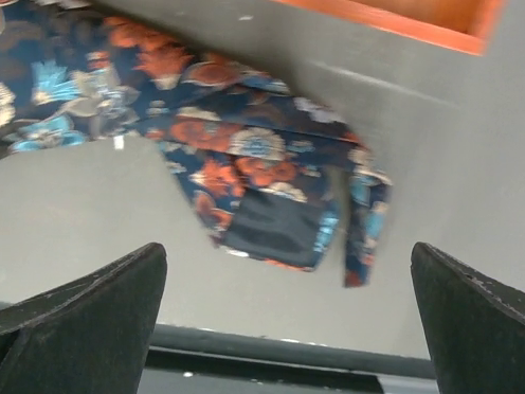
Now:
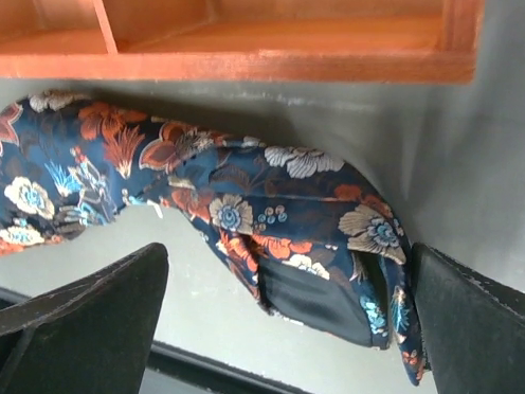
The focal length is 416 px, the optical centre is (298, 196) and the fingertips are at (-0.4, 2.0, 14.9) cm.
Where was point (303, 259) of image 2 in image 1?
[282, 186]
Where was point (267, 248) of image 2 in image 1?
[251, 176]
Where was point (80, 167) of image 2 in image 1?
[96, 74]
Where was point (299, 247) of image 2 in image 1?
[283, 175]
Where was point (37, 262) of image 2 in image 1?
out of view
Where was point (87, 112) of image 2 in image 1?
[118, 21]
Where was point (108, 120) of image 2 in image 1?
[148, 33]
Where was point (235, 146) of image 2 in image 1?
[267, 89]
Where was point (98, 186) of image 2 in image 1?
[106, 98]
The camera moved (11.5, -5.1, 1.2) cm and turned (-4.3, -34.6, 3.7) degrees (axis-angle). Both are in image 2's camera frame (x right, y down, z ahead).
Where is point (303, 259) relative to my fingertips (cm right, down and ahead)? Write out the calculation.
In image 1: (282, 186)
Lens distortion: small
Corrected for the turn = (282, 186) rotated by (4.3, 34.6, -3.7) degrees = (561, 141)
Shift in x = 561 - 303 = 258 px
Pixels from centre = 561 - 298 = 263 px
Depth = (focal length × move right - pixels from centre × move ahead) / shift = (416 × 11.5 - 263 × 1.2) / 258 = (4784 - 315.6) / 258 = 4468.4 / 258 = 17.3 cm
Right of the camera = (x - centre x) × depth / focal length = (303 - 298) × 17.3 / 416 = 0.2 cm
Down from the camera = (y - centre y) × depth / focal length = (259 - 196) × 17.3 / 416 = 2.6 cm
Offset = (right, down, depth) - fingertips = (0.2, 2.6, 17.3) - (-0.4, 2.0, 14.9) = (0.6, 0.6, 2.4) cm
Is that point where the fingertips would close? no
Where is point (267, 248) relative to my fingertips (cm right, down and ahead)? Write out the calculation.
In image 1: (251, 176)
Lens distortion: small
Corrected for the turn = (251, 176) rotated by (4.3, 34.6, -3.7) degrees = (519, 133)
Shift in x = 519 - 267 = 252 px
Pixels from centre = 519 - 298 = 221 px
Depth = (focal length × move right - pixels from centre × move ahead) / shift = (416 × 11.5 - 221 × 1.2) / 252 = (4784 - 265.2) / 252 = 4518.8 / 252 = 17.9 cm
Right of the camera = (x - centre x) × depth / focal length = (267 - 298) × 17.9 / 416 = -1.3 cm
Down from the camera = (y - centre y) × depth / focal length = (248 - 196) × 17.9 / 416 = 2.2 cm
Offset = (right, down, depth) - fingertips = (-1.3, 2.2, 17.9) - (-0.4, 2.0, 14.9) = (-0.9, 0.2, 3.0) cm
Is that point where the fingertips would close? no
